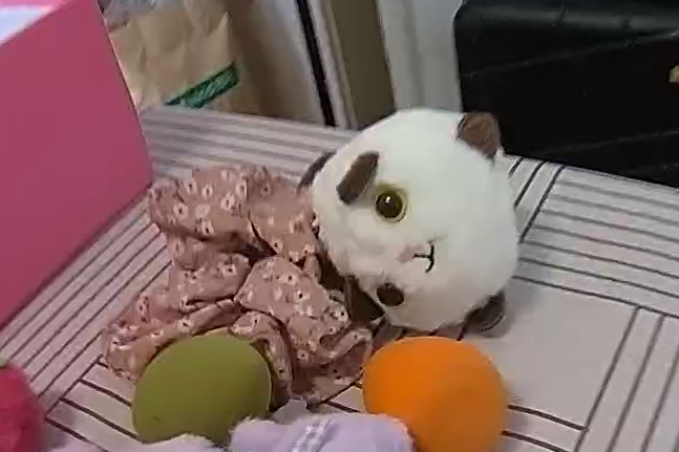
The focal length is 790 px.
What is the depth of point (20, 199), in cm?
32.4
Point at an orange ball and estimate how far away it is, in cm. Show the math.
Location: (439, 388)
Endpoints: (390, 343), (487, 450)
Apparent span = √((487 − 390)² + (450 − 343)²) = 144 px
Real span ≈ 4.4 cm
Depth = focal length × real span / apparent span = 790 × 4.4 / 144 = 24.1 cm
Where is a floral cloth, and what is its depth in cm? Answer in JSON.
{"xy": [247, 274], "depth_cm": 28.7}
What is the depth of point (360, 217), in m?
0.249
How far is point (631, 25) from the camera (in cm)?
74.9
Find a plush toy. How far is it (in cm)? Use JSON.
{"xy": [416, 217], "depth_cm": 24.1}
